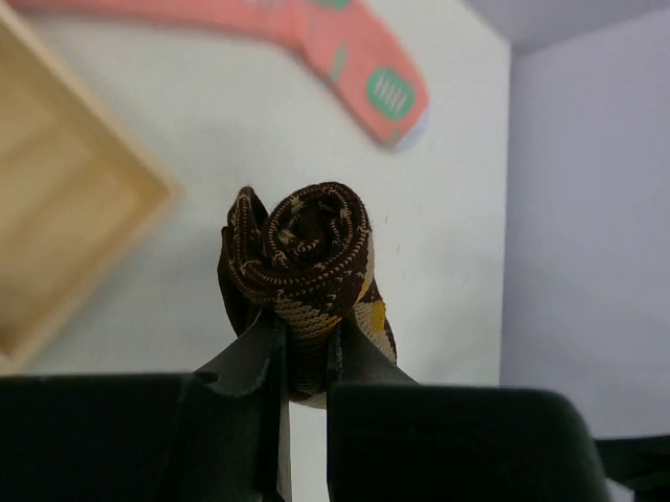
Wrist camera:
### I want to know how far the spot at (188, 404) is from the camera. In m, please.
0.033 metres.

### Please determine how far apart the spot at (355, 282) and the spot at (586, 162) are. In m, please.
0.602 metres.

### what depth is the spot at (312, 104) at
In m, please.
0.347 metres.

